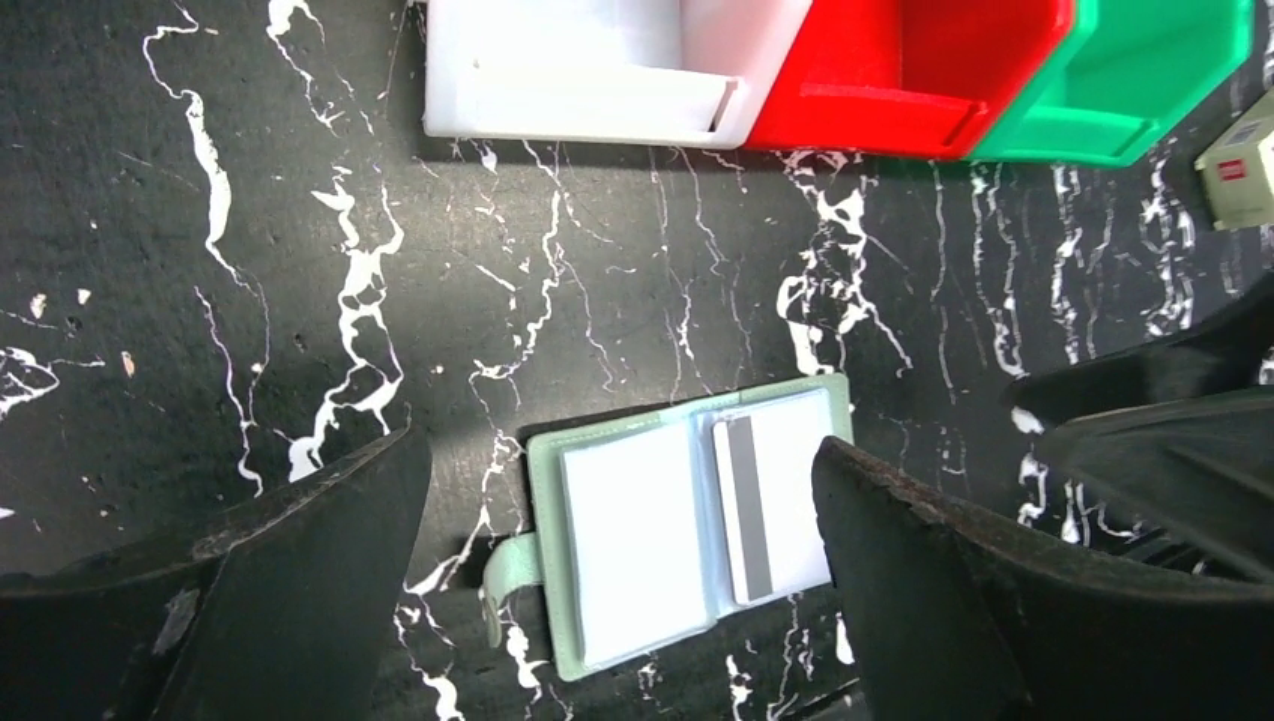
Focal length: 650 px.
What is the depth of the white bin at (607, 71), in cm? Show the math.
Real size ≈ 11.9 cm
Opposite edges: (427, 74), (775, 74)
Apparent size = 775 - 427 = 348 px
Distance from the camera = focal length × real size / apparent size = 650 × 11.9 / 348 = 22.2 cm
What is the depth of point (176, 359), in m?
0.21
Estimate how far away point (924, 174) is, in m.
0.33
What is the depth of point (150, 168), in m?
0.21
